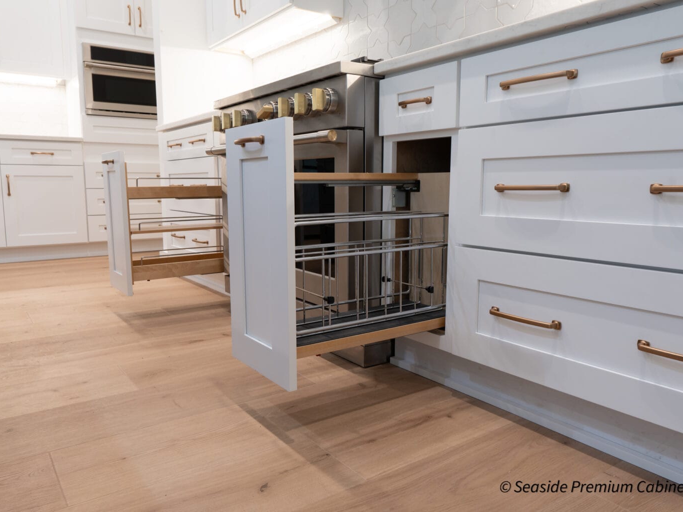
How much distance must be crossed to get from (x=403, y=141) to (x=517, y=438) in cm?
89

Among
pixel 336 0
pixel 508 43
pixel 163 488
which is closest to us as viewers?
pixel 163 488

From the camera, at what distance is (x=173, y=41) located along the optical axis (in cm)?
301

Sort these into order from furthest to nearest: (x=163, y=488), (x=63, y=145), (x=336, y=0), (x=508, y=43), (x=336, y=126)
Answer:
(x=63, y=145) → (x=336, y=0) → (x=336, y=126) → (x=508, y=43) → (x=163, y=488)

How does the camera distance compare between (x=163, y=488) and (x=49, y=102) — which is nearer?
(x=163, y=488)

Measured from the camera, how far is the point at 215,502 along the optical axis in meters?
0.97

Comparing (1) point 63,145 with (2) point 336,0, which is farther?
(1) point 63,145

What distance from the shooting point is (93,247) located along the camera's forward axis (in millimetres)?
4215

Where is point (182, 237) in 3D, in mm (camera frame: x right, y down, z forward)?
(-867, -103, 2867)

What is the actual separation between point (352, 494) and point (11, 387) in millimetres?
1112

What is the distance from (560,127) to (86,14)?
395 centimetres

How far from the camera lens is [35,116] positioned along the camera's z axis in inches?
170

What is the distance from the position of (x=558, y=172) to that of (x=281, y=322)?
0.67 meters

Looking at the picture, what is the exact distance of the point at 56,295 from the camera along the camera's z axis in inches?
108

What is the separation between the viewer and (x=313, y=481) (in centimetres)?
104

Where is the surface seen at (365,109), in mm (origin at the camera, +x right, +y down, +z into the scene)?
(73, -444, 1601)

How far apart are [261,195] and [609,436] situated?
0.92 metres

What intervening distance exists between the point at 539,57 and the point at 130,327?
178 centimetres

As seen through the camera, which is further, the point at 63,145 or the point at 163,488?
the point at 63,145

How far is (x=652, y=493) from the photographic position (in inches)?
39.7

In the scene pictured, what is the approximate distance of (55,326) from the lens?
84.5 inches

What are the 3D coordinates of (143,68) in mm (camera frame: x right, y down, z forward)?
(-1575, -1489, 4166)

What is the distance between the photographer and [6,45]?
12.7 ft
